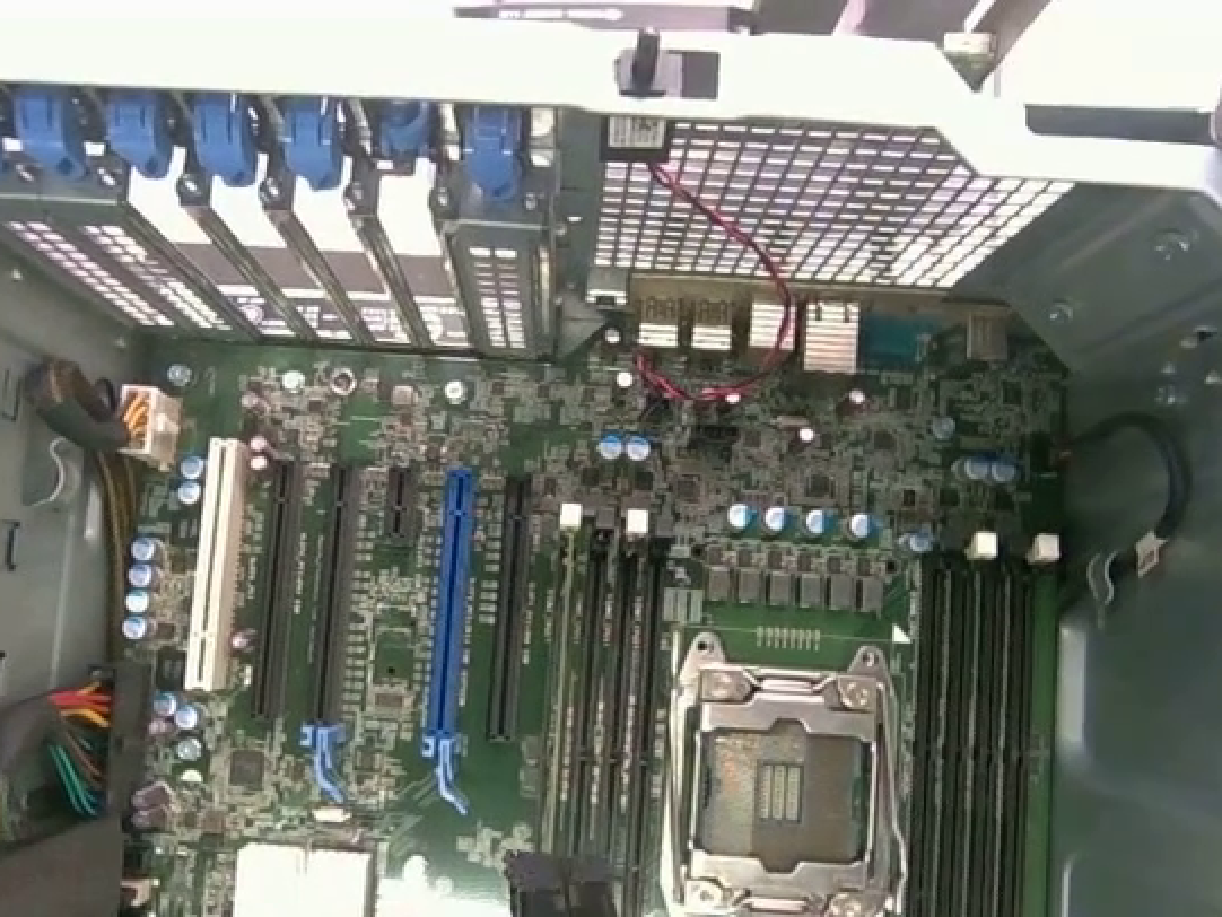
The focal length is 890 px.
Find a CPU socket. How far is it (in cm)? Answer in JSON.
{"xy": [780, 834], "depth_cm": 29.6}
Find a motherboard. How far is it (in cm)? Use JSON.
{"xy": [464, 610], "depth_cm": 30.6}
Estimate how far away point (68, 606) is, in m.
0.290
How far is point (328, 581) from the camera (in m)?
0.306
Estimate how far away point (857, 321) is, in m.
0.294
